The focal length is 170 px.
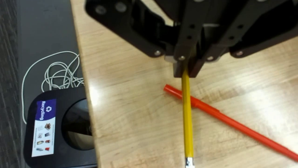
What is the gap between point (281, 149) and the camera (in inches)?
5.88

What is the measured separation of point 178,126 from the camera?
0.527 ft
